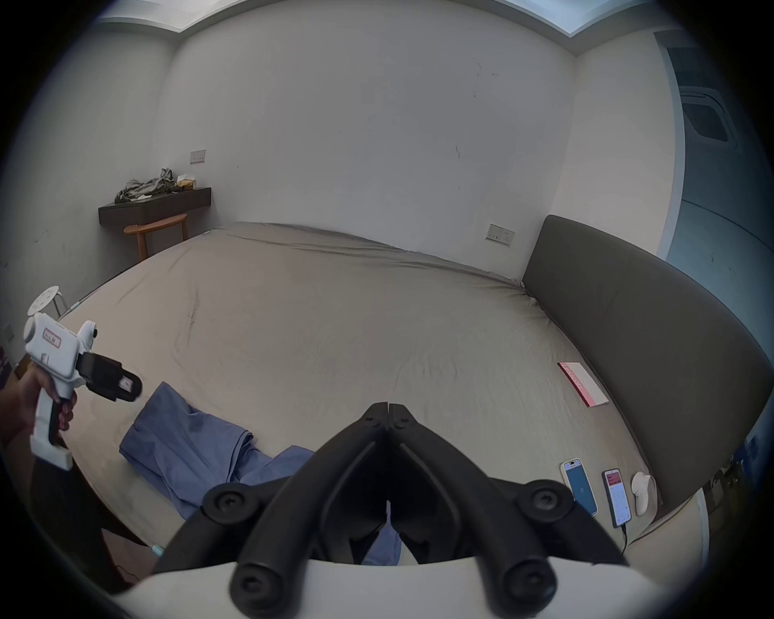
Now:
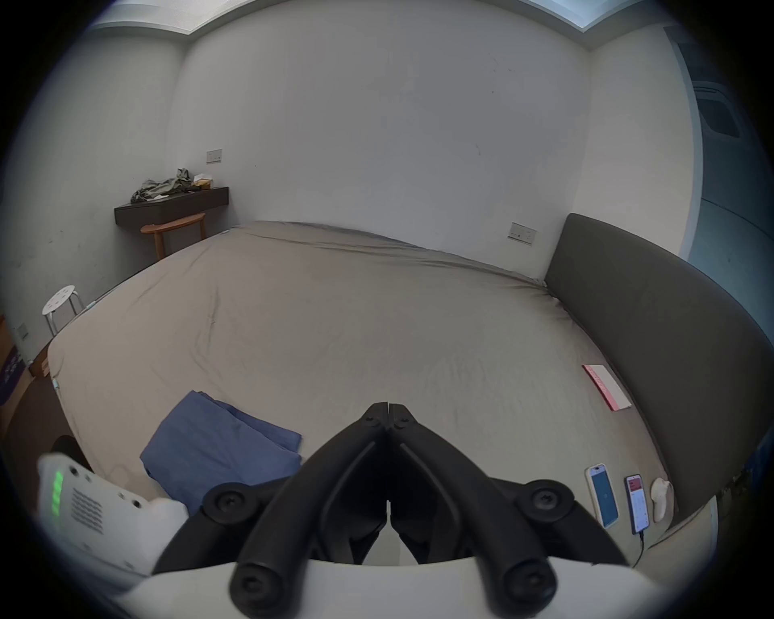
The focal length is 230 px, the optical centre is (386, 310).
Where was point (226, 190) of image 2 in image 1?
[209, 191]
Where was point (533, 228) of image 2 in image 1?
[511, 229]
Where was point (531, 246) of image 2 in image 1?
[508, 247]
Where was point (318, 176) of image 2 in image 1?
[298, 178]
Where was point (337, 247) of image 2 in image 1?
[315, 248]
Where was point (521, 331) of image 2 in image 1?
[496, 330]
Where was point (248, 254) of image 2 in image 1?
[228, 255]
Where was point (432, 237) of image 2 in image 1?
[410, 239]
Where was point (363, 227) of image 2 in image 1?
[342, 228]
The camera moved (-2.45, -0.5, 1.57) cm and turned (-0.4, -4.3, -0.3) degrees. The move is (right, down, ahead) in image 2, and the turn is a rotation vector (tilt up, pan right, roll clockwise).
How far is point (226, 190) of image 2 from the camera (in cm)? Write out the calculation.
Match in image 1: (209, 191)
Lens distortion: too large to triangulate
Estimated depth ≈ 126.2 cm
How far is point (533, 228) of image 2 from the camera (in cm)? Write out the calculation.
Match in image 1: (511, 229)
Lens distortion: too large to triangulate
Estimated depth ≈ 115.6 cm
